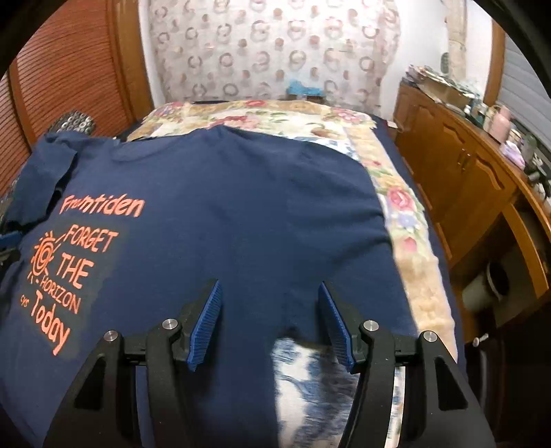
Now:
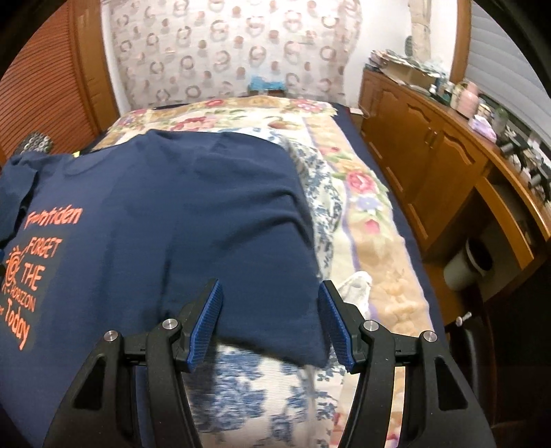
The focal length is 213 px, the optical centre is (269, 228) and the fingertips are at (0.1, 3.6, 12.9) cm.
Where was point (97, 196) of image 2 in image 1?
[162, 189]
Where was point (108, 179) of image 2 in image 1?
[176, 172]
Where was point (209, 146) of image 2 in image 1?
[292, 154]
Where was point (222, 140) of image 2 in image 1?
[305, 150]
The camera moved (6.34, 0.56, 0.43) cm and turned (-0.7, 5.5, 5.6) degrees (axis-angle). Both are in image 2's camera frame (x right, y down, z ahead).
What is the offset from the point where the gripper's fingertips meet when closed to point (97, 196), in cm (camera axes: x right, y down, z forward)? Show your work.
Match in image 1: (162, 189)
Lens distortion: too large to triangulate
Depth ≈ 18.0 cm
Right of the camera ≈ -19.3 cm
Down from the camera ≈ -3.6 cm
Offset = (right, down, depth) − fingertips = (-19.3, -3.6, 18.0) − (0.1, 3.6, 12.9) = (-19.4, -7.2, 5.1) cm
Between the fingers? no
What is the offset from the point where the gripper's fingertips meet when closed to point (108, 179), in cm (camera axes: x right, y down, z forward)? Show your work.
Match in image 1: (176, 172)
Lens distortion: too large to triangulate
Depth ≈ 19.8 cm
Right of the camera ≈ -19.3 cm
Down from the camera ≈ -5.9 cm
Offset = (right, down, depth) − fingertips = (-19.3, -5.9, 19.8) − (0.1, 3.6, 12.9) = (-19.4, -9.5, 6.9) cm
Between the fingers? no
